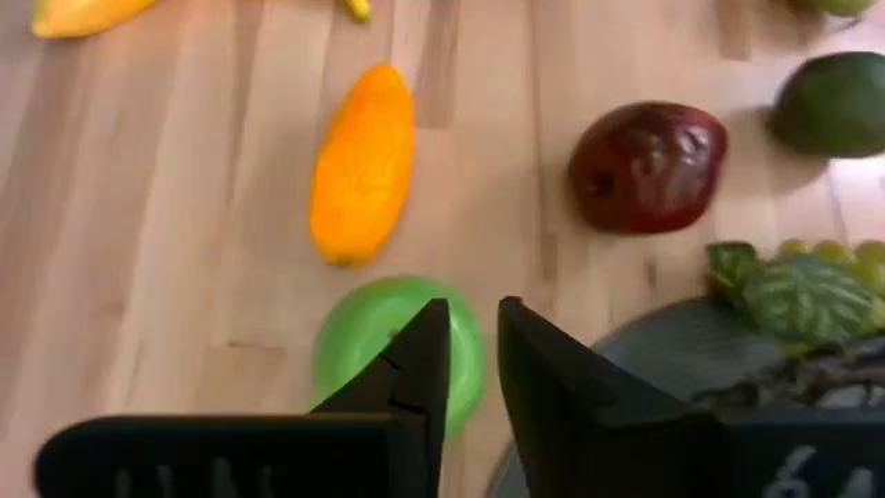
Checking alignment with the red apple seen at (x=650, y=151): does the arm go left or right? Right
Distance the end effector must still advance to draw level with the red apple seen at (x=650, y=151)? Use millimeters. Roughly 130 mm
